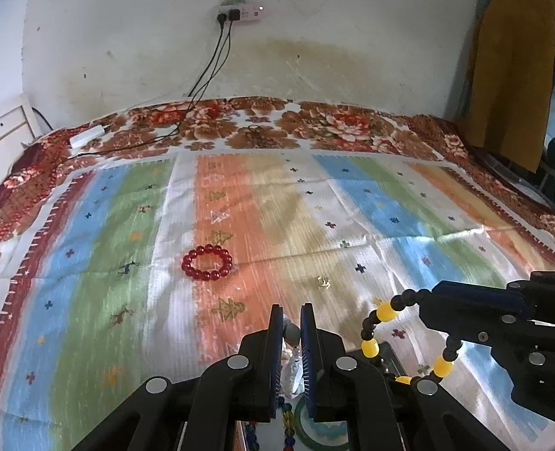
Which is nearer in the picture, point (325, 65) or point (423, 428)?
point (423, 428)

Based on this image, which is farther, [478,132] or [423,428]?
[478,132]

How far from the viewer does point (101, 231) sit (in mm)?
396

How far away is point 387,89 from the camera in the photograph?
3.382 feet

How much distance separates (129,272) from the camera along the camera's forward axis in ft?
1.072

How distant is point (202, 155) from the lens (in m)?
0.665

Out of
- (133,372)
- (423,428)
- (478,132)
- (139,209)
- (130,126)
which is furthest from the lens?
(478,132)

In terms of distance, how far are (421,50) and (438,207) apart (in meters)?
0.922

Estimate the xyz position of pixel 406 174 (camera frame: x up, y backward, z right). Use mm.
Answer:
(163, -723, 391)

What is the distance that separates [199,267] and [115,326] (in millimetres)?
144

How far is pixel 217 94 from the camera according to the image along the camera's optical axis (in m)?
0.933

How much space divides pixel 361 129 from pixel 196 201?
72.5 cm

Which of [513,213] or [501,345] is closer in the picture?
[501,345]

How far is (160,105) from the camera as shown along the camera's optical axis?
0.889m

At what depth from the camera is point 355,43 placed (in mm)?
887

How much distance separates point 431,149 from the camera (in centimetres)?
96.2

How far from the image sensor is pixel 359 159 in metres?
0.757

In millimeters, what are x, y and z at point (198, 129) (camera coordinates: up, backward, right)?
(326, -813, -267)

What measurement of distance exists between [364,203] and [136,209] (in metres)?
0.461

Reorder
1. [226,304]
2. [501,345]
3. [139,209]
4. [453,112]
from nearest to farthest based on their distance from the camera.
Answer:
[501,345] → [226,304] → [139,209] → [453,112]

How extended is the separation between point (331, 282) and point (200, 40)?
0.960 metres

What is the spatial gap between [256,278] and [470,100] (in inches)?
50.15

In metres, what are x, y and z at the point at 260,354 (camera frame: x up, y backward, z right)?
(-0.044, -0.083, -0.006)
